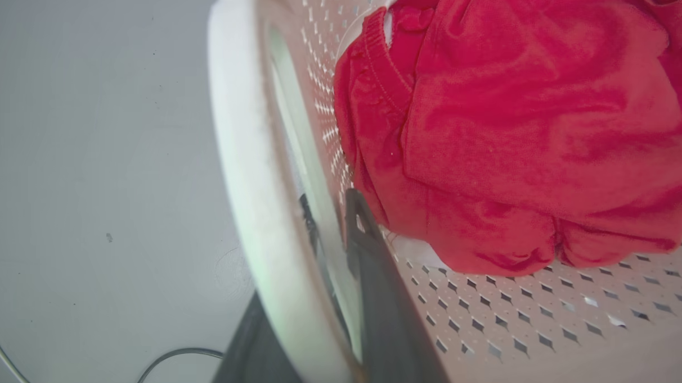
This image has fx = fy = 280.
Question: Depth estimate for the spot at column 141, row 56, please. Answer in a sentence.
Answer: Seen from the camera, the spot at column 141, row 56 lies at a depth of 37.8 centimetres.

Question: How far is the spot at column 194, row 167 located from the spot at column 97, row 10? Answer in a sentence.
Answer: Going straight from the spot at column 194, row 167 to the spot at column 97, row 10 covers 27.7 centimetres.

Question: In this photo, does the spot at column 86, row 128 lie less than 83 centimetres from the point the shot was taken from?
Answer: yep

